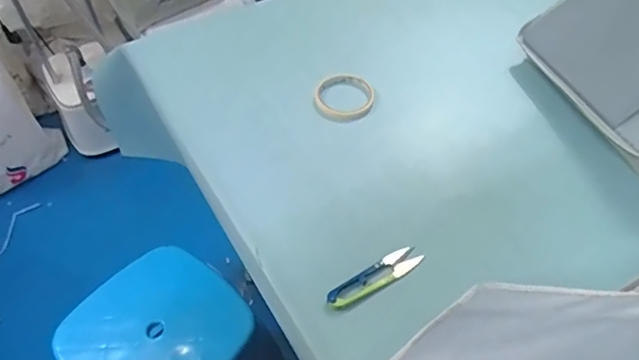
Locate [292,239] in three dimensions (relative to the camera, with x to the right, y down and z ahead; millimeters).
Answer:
(-31, 70, 595)

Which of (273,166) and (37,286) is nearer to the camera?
(273,166)

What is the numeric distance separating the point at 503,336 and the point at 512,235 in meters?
0.229

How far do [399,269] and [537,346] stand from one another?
206 millimetres

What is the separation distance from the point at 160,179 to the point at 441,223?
1.023 meters

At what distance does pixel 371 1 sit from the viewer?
0.938 meters

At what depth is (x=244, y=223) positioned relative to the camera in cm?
60.6

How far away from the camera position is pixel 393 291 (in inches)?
21.19

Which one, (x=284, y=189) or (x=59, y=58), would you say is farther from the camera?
(x=59, y=58)

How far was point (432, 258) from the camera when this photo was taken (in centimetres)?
56.9

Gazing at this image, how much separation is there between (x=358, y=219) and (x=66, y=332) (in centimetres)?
54.9

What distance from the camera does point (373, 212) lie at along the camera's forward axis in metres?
0.624

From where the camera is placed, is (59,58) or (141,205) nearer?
(141,205)

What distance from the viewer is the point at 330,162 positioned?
0.679 m

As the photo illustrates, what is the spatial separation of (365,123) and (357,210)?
0.499ft

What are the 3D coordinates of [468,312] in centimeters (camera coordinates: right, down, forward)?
(13.6, 12.1, 45.7)

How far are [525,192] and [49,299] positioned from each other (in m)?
1.270

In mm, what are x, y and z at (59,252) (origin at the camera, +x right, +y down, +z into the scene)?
(-755, 210, 1457)

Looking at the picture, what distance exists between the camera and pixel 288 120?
0.716 m

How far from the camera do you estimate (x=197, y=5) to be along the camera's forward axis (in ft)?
5.196

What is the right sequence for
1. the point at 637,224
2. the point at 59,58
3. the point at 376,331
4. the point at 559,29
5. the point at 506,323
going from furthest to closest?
the point at 59,58, the point at 559,29, the point at 637,224, the point at 376,331, the point at 506,323

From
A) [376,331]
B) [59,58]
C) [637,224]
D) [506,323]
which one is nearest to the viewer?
[506,323]

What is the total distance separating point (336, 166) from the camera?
675 mm
